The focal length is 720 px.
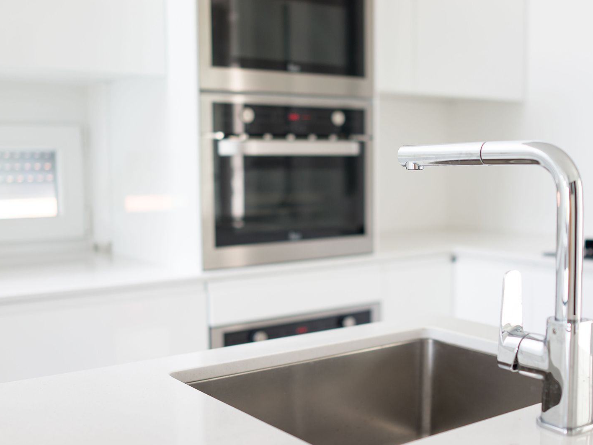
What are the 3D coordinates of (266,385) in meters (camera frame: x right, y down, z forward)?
(-0.05, 0.26, 1.15)

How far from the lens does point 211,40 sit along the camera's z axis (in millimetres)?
2183

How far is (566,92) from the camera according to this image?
3.00 metres

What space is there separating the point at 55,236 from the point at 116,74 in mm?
723

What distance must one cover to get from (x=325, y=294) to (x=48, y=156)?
113 centimetres

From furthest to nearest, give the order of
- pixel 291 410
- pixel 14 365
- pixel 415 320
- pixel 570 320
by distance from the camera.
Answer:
pixel 14 365, pixel 415 320, pixel 291 410, pixel 570 320

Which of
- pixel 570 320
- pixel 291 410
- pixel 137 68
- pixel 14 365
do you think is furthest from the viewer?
pixel 137 68

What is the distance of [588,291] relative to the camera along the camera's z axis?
7.48 ft

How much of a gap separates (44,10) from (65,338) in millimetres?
931

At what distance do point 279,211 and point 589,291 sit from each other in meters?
1.04

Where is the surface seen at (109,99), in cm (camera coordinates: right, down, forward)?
(-68, -45, 265)

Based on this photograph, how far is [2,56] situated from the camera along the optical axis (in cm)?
205

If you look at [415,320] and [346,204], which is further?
[346,204]

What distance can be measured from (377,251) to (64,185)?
46.1 inches

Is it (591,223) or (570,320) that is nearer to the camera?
(570,320)

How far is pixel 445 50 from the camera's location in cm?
283

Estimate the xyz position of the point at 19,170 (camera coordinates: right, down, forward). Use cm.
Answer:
(-97, -18, 258)

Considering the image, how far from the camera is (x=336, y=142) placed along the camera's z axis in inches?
97.2

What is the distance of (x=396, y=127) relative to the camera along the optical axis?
331cm

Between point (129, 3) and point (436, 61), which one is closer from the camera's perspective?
point (129, 3)

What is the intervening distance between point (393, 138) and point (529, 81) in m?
0.65

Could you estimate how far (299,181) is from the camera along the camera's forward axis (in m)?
2.43

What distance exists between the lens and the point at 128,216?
259cm
